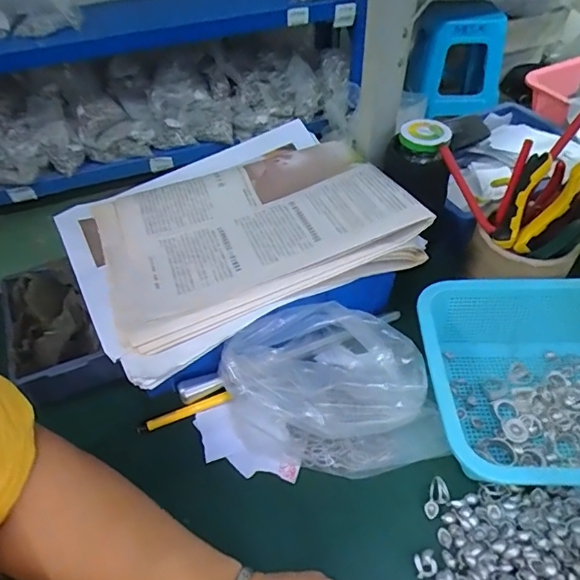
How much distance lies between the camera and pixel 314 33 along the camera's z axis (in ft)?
6.081

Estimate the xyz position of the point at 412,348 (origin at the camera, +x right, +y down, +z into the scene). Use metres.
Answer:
(0.108, 0.051, 0.425)

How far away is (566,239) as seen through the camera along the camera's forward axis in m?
0.427

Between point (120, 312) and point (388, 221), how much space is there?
9.72 inches

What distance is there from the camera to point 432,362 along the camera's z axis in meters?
0.412

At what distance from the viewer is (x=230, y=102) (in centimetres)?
202.2

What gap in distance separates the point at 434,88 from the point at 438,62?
92 millimetres

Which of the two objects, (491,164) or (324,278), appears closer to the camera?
(324,278)

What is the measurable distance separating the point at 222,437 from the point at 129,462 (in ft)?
0.278

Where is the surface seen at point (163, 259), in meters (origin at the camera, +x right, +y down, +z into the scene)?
(-0.120, -0.028, 0.458)

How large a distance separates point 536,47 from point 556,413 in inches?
86.30

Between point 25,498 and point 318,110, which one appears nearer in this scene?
point 25,498

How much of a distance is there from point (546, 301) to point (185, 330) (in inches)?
13.65

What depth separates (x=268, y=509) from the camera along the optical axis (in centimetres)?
39.8

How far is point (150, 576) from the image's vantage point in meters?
0.293

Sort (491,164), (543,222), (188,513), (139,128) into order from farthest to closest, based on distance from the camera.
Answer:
1. (139,128)
2. (491,164)
3. (543,222)
4. (188,513)

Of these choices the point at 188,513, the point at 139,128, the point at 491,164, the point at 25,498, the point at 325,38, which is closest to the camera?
the point at 25,498

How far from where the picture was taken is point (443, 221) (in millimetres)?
572

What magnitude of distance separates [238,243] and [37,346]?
0.712 feet

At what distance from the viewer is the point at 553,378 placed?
0.462m

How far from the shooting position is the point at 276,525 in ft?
1.277

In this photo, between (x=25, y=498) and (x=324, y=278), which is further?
(x=324, y=278)

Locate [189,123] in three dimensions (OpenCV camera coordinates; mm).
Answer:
(-476, -787, 2295)
